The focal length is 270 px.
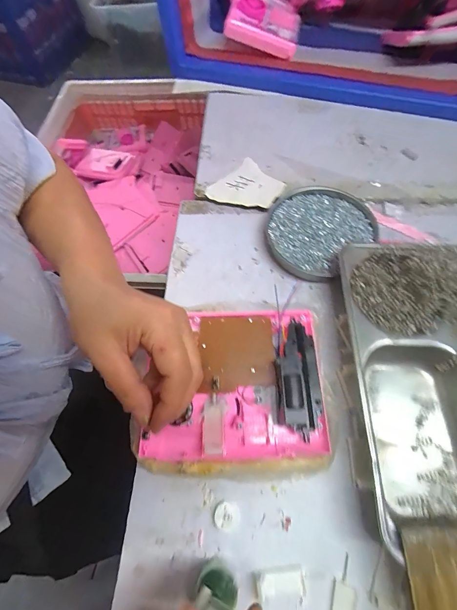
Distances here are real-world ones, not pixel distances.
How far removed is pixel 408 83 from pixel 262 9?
0.28 metres

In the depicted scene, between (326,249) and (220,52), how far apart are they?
45.5 cm

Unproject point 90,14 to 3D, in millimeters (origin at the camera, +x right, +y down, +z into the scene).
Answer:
(-893, -1872, 1759)

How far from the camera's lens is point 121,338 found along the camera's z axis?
18.9 cm

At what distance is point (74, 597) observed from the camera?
585 mm

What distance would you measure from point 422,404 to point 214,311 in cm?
22.9

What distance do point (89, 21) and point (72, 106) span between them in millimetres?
1339

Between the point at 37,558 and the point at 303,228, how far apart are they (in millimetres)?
502

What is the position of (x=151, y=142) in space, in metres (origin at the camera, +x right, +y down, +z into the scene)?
(-0.322, -0.673, 1.133)

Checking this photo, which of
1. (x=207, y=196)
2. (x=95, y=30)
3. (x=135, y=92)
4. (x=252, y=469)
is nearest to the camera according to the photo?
(x=252, y=469)

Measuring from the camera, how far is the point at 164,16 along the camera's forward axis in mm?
468

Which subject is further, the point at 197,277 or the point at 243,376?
the point at 197,277

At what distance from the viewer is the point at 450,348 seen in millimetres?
265

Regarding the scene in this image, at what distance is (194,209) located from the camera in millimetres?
399

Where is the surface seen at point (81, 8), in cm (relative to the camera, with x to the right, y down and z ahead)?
(-95.3, -192.0, 176.5)

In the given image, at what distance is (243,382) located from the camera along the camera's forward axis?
262 millimetres

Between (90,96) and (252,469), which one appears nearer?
(252,469)

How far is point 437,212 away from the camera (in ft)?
1.24

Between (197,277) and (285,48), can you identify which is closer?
(197,277)

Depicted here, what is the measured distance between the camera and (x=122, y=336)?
188 millimetres

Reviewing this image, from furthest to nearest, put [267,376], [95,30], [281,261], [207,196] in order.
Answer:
1. [95,30]
2. [207,196]
3. [281,261]
4. [267,376]

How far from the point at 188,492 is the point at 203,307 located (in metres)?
0.18

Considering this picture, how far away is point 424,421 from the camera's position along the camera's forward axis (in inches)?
10.51
